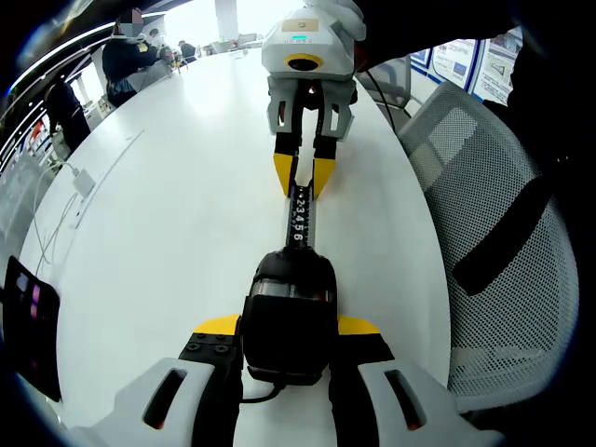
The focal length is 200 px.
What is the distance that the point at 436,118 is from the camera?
22.6 cm

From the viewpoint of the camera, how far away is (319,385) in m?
0.12

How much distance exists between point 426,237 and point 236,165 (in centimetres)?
26.1

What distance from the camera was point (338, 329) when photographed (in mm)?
88

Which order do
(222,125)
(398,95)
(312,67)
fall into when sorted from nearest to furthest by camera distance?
(312,67), (222,125), (398,95)

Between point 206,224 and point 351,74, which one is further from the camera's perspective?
point 206,224

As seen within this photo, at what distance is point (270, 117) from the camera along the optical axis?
0.18 m

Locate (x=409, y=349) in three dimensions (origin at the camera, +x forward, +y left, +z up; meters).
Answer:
(0.134, -0.106, -0.113)

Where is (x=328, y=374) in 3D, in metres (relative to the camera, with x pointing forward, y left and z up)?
(0.125, -0.027, -0.118)

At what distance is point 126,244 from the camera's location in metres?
0.19

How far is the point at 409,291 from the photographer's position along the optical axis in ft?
0.54

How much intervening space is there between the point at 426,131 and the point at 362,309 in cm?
30.4

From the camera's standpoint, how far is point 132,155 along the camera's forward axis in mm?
294

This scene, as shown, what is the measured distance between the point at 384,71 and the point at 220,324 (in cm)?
179.5

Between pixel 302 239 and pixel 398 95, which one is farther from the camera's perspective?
pixel 398 95

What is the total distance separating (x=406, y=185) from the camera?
23.8 cm

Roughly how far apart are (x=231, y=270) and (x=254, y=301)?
10.6cm
